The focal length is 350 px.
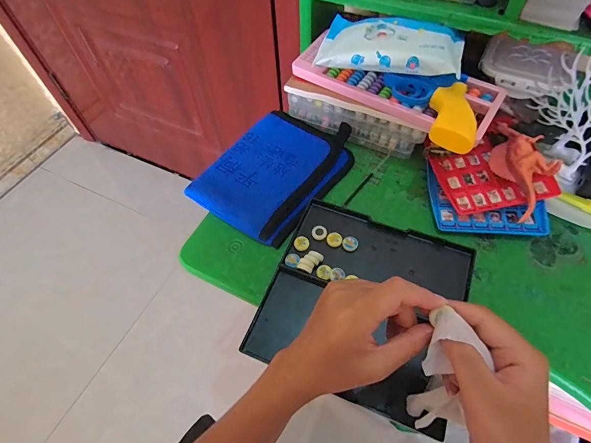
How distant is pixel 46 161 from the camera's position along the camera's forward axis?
1481 mm

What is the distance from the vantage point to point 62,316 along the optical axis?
44.53 inches

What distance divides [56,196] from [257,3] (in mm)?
1163

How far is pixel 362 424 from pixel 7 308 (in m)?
1.286

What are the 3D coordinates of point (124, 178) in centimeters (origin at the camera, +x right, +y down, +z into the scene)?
(-67.9, -16.9, 138.4)

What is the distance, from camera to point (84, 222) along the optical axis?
130.8 centimetres

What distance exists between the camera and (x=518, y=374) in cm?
21.3

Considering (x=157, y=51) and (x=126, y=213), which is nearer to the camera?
(x=157, y=51)

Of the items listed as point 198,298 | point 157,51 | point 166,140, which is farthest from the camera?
point 166,140

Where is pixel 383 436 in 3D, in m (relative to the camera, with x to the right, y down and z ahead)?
(0.110, 0.268, 0.434)

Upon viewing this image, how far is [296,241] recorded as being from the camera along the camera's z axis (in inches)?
16.07

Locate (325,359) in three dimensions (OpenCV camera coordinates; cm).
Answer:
(2.1, 9.6, 24.1)

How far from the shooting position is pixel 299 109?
52.4 centimetres

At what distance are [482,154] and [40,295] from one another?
4.522 ft

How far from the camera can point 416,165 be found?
0.482 meters

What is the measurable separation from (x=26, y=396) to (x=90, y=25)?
3.493ft

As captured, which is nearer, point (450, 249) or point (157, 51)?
point (450, 249)

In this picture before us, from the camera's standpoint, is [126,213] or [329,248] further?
[126,213]

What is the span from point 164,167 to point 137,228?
27.3 centimetres

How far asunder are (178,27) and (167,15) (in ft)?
0.106

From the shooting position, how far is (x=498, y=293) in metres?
0.381

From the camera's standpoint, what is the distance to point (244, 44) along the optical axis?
75.3cm

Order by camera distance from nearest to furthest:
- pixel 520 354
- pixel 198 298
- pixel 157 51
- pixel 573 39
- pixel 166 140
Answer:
pixel 520 354 → pixel 573 39 → pixel 157 51 → pixel 198 298 → pixel 166 140
